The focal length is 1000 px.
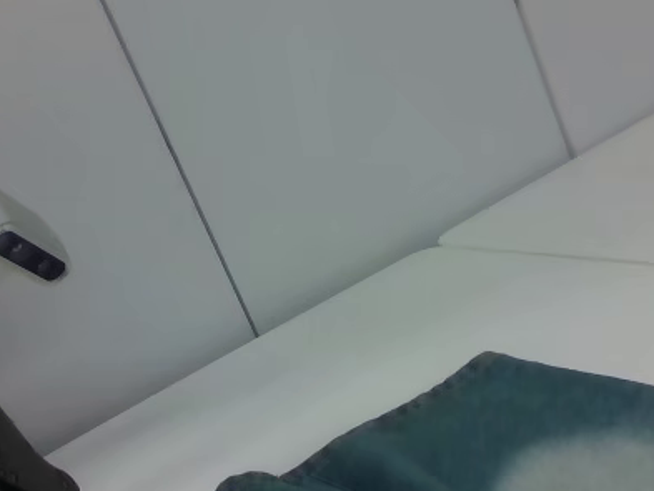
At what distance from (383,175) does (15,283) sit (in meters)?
0.37

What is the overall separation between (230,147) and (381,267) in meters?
0.20

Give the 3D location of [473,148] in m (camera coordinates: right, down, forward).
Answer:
(0.151, -0.100, 1.053)

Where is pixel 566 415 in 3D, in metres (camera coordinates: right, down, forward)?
(0.134, 0.096, 0.583)

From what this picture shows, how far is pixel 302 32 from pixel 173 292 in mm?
276

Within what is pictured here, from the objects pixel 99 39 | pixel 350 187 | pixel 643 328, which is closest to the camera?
pixel 643 328

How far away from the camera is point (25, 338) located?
2.931 feet

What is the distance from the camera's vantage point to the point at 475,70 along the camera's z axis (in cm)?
104.2

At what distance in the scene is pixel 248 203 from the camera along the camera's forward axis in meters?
0.96

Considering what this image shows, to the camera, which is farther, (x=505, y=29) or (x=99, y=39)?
(x=505, y=29)

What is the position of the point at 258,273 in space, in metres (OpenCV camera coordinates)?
(-0.066, 0.028, 0.976)

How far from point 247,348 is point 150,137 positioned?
217 millimetres

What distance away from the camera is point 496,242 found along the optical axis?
36.98 inches

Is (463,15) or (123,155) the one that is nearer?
(123,155)

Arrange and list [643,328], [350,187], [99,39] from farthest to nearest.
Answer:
[350,187] → [99,39] → [643,328]

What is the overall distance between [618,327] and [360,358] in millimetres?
211

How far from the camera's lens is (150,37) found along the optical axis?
2.975 feet

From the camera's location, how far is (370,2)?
98.7 cm

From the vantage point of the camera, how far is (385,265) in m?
1.03

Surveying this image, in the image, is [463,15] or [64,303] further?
[463,15]

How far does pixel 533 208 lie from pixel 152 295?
374mm

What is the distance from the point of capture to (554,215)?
944 millimetres

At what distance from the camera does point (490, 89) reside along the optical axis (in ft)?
3.45
